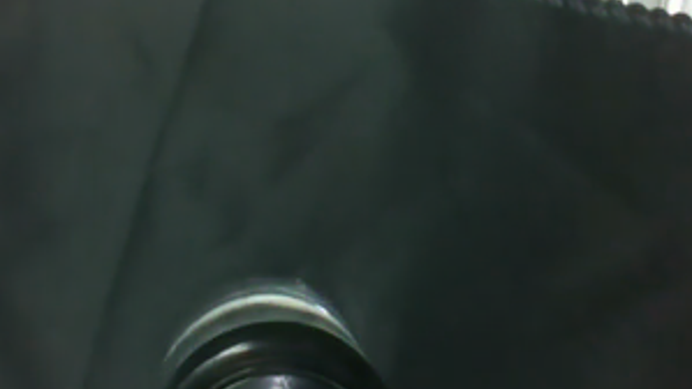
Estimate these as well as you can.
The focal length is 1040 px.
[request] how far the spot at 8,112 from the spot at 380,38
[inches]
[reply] 5.0 inches
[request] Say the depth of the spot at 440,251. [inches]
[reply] 14.2 inches
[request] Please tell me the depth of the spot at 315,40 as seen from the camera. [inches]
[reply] 13.9 inches
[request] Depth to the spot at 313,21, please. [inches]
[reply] 13.9 inches
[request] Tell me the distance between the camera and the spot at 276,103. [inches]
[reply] 13.9 inches
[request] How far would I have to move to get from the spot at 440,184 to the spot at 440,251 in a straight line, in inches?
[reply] 0.9 inches
